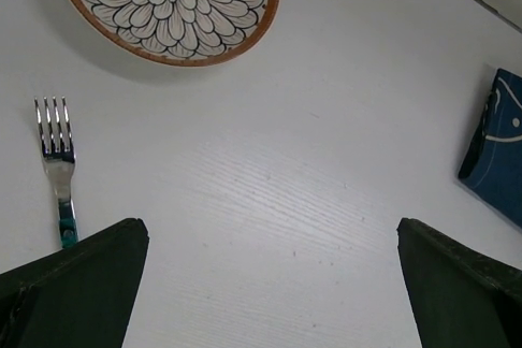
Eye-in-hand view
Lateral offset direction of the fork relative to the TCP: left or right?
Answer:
left
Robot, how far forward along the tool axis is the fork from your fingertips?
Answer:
16.0 cm
